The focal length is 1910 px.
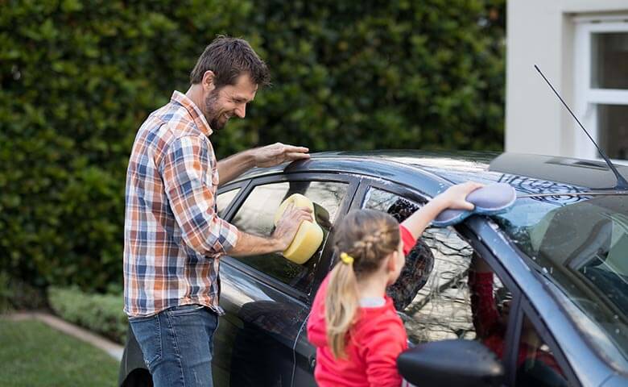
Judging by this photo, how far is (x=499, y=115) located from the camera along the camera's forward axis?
17.8 meters

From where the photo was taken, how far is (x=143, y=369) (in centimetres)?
802

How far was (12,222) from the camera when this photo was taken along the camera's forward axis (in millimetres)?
14164

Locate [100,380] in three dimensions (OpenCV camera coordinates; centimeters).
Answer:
(-130, 114, 1162)

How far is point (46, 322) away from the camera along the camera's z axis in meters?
14.2

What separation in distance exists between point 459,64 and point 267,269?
10332 millimetres

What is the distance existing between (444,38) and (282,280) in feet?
34.5

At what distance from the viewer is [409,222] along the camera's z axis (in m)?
5.73

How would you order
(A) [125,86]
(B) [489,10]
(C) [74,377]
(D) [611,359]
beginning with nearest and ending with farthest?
(D) [611,359], (C) [74,377], (A) [125,86], (B) [489,10]

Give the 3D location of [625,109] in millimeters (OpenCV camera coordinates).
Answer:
(2099, -567, 12867)

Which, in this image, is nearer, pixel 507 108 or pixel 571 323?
pixel 571 323

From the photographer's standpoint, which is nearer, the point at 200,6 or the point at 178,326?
the point at 178,326

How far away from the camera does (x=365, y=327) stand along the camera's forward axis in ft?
17.3

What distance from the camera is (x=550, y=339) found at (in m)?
4.98

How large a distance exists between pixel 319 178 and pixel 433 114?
416 inches

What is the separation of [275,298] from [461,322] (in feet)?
4.67

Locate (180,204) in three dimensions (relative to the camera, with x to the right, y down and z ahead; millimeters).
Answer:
(-447, 36, 6406)

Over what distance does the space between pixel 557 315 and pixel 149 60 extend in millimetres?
10263

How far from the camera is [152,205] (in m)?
6.62

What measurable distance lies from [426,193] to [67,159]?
8870mm

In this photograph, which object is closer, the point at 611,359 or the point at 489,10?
the point at 611,359

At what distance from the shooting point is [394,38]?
16.9 metres

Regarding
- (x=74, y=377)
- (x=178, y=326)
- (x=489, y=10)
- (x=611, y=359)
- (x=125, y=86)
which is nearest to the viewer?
(x=611, y=359)
